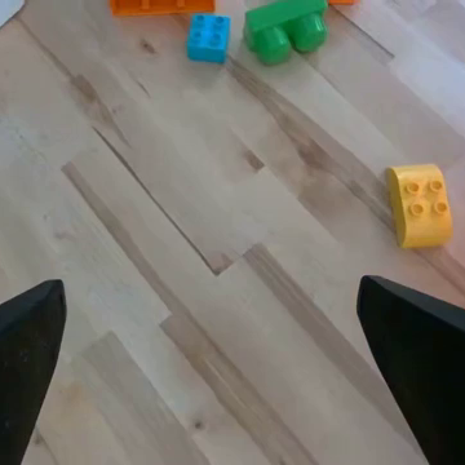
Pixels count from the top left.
Operator: What is the length of the small yellow block at [419, 198] at its widest or tallest, whichever is longer, in centimetres? Just the number.
Robot: 5.9
